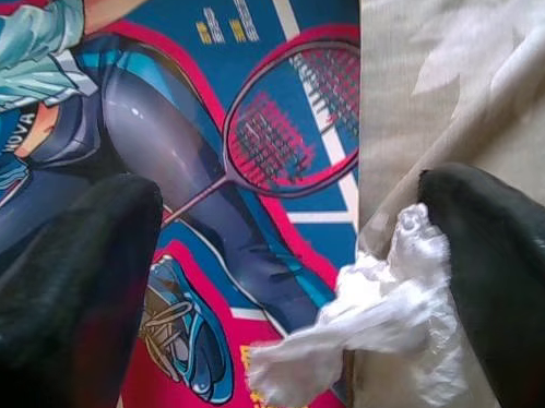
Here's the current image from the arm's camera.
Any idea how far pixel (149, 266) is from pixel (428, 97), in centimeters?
10.1cm
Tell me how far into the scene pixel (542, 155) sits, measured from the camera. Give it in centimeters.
13.1cm
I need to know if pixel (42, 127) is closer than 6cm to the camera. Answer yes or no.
no
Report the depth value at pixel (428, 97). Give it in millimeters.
138mm
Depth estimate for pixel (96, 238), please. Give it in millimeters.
66mm
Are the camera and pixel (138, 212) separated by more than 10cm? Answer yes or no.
no
